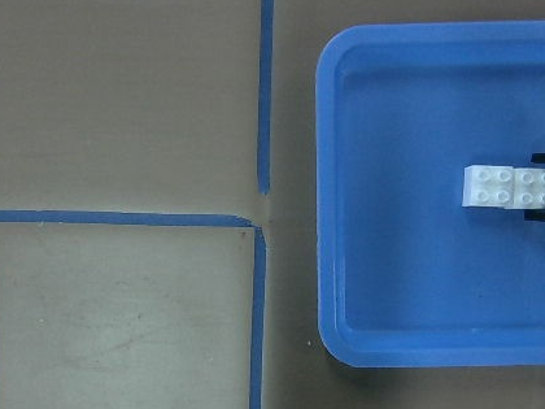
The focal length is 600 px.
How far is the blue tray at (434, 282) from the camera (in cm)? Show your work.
True span ≈ 26.2 cm
Opposite edges: (481, 24), (485, 364)
Span in pixels = √((485 − 481)² + (364 − 24)²) = 340 px
Depth = focal length × true span ÷ span in pixels = 600 × 26.2 ÷ 340 = 46.2 cm
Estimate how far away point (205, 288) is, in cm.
50.9
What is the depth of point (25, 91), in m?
0.50
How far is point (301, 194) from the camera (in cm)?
49.9
